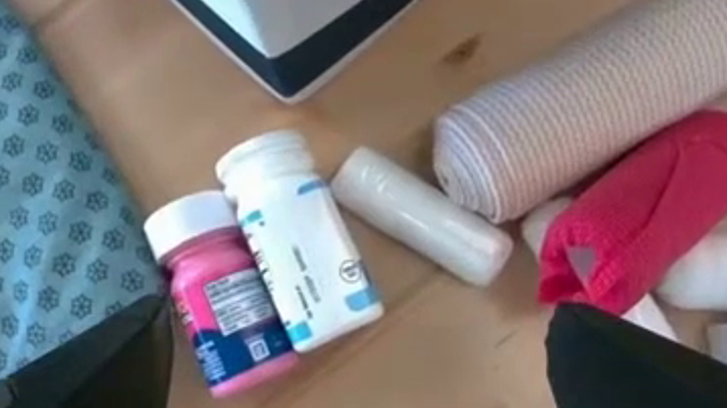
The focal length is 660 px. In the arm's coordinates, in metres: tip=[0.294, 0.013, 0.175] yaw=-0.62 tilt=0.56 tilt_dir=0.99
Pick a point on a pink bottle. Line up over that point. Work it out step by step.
Pink bottle: pixel (220, 303)
Where the gripper would land: (339, 338)
Gap right in the image ≈ -0.046 m
Gap up in the image ≈ 0.013 m
Image right, in the arm's axes = (cos(yaw), sin(yaw)) = (cos(-0.62), sin(-0.62)) = (0.814, -0.581)
Image up, in the arm's axes = (-sin(yaw), cos(yaw)) = (0.581, 0.814)
Move = gap right × image right + gap up × image up = -0.046 × (0.814, -0.581) + 0.013 × (0.581, 0.814) = (-0.030, 0.037) m
Target = tip + move = (0.294, 0.013) + (-0.030, 0.037) = (0.264, 0.050) m
Distance to move = √((-0.030)² + 0.037²) = 0.048 m
Already lined up (within 0.02 m)? 0.048 ≥ 0.02, so no
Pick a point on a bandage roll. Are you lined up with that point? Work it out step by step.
Bandage roll: pixel (640, 51)
Where the gripper would land: (339, 338)
Gap right in the image ≈ 0.123 m
Gap up in the image ≈ 0.112 m
Image right, in the arm's axes = (cos(yaw), sin(yaw)) = (cos(-0.62), sin(-0.62)) = (0.814, -0.581)
Image up, in the arm's axes = (-sin(yaw), cos(yaw)) = (0.581, 0.814)
Move = gap right × image right + gap up × image up = 0.123 × (0.814, -0.581) + 0.112 × (0.581, 0.814) = (0.165, 0.020) m
Target = tip + move = (0.294, 0.013) + (0.165, 0.020) = (0.459, 0.033) m
Distance to move = √(0.165² + 0.020²) = 0.166 m
Lined up (within 0.02 m)? 0.166 ≥ 0.02, so no
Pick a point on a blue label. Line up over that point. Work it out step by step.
Blue label: pixel (301, 244)
Where the gripper would land: (339, 338)
Gap right in the image ≈ -0.014 m
Gap up in the image ≈ 0.035 m
Image right, in the arm's axes = (cos(yaw), sin(yaw)) = (cos(-0.62), sin(-0.62)) = (0.814, -0.581)
Image up, in the arm's axes = (-sin(yaw), cos(yaw)) = (0.581, 0.814)
Move = gap right × image right + gap up × image up = -0.014 × (0.814, -0.581) + 0.035 × (0.581, 0.814) = (0.009, 0.037) m
Target = tip + move = (0.294, 0.013) + (0.009, 0.037) = (0.303, 0.050) m
Distance to move = √(0.009² + 0.037²) = 0.038 m
Already lined up (within 0.02 m)? 0.038 ≥ 0.02, so no
